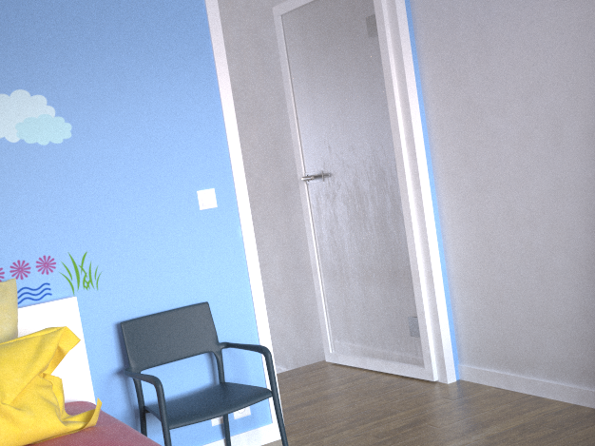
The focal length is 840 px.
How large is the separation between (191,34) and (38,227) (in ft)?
3.33

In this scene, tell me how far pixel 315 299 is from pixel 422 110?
1.66 meters

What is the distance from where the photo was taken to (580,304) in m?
3.44

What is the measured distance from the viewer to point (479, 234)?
390cm

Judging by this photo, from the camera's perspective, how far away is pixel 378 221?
14.3ft

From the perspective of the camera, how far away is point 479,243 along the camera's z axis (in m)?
3.91

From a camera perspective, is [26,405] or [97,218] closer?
[26,405]

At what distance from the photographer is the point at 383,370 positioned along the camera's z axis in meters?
4.50

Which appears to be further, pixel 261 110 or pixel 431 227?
pixel 261 110

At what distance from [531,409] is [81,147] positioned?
84.5 inches

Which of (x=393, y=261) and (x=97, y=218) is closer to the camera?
(x=97, y=218)

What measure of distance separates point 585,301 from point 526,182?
0.56 meters

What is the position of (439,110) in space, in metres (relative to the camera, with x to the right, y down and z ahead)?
(0.67, -0.53, 4.00)

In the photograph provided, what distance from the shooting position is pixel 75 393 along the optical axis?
3141 mm

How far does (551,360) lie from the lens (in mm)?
3630

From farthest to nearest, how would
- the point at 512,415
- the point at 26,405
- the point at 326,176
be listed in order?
the point at 326,176 > the point at 512,415 > the point at 26,405

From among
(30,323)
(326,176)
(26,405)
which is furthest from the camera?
(326,176)

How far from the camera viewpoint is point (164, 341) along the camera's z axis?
3335 mm

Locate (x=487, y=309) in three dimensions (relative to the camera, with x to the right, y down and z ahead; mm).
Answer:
(885, 405, 3932)

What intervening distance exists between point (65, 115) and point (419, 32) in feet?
5.73

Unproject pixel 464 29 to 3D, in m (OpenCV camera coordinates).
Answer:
(0.74, -0.86, 3.77)

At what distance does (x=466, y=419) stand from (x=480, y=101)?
139cm

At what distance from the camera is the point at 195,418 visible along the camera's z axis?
301 cm
